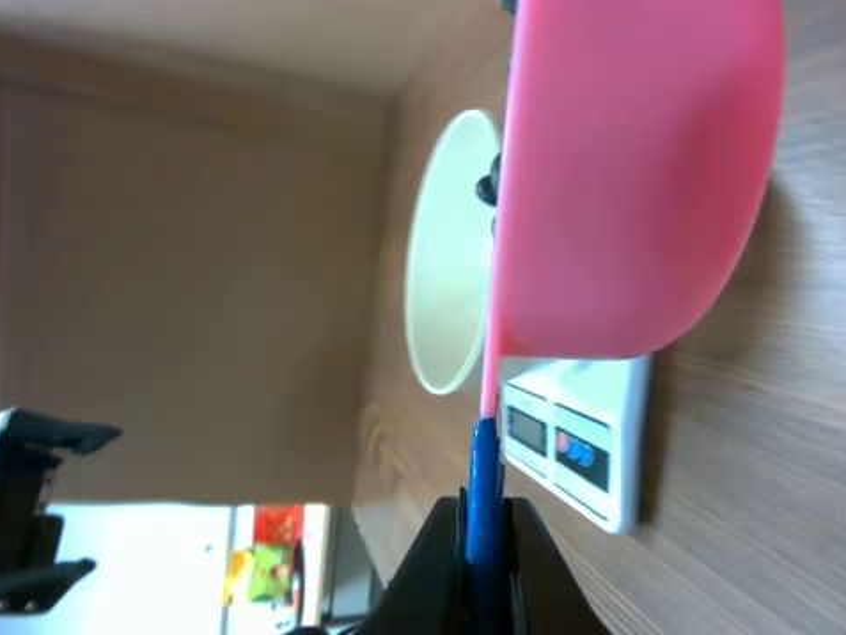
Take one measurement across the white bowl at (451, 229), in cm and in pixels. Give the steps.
Actual size ~ 16.7 cm
Opposite edges: (438, 393), (460, 114)
Size in pixels = sqrt((460 - 438)**2 + (393 - 114)**2) = 280 px
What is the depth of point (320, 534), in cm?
238.1
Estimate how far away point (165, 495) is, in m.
1.001
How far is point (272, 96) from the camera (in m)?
1.006
